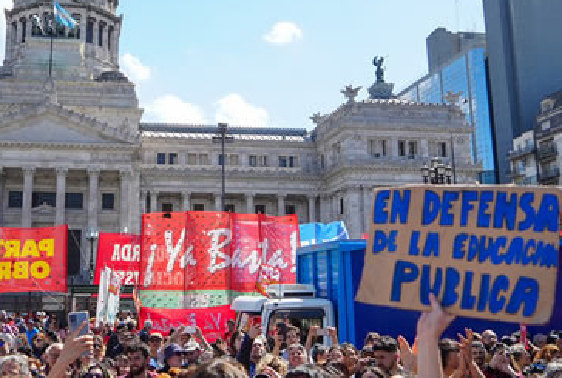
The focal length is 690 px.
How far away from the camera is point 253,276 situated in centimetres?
2176

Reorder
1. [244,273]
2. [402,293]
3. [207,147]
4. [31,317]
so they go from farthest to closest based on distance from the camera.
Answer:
[207,147] → [31,317] → [244,273] → [402,293]

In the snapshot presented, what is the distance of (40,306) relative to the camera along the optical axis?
38.3m

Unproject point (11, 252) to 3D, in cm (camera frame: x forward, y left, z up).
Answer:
(2341, 951, -226)

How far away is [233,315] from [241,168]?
43.2m

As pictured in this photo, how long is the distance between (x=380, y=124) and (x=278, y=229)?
41.0m

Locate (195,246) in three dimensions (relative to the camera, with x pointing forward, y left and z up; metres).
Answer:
(21.30, 2.69, -1.76)

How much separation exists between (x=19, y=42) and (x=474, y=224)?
2928 inches

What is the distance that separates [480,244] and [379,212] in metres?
0.91

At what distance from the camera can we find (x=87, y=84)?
59.6m

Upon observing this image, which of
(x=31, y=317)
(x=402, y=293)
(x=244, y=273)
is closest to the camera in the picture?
(x=402, y=293)

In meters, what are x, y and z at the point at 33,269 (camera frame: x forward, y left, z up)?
(23.48, 8.73, -2.85)

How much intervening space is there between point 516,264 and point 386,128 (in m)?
57.8

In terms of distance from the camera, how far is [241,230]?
21.8m

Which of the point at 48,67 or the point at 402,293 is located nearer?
the point at 402,293

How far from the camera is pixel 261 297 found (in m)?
22.0

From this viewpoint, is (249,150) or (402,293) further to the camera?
(249,150)

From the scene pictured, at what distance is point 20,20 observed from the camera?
234 ft

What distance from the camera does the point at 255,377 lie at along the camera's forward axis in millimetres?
8590

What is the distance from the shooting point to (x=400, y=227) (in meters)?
5.56

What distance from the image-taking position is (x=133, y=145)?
5474 centimetres

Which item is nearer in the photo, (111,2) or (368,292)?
(368,292)

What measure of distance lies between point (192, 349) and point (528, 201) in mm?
7520
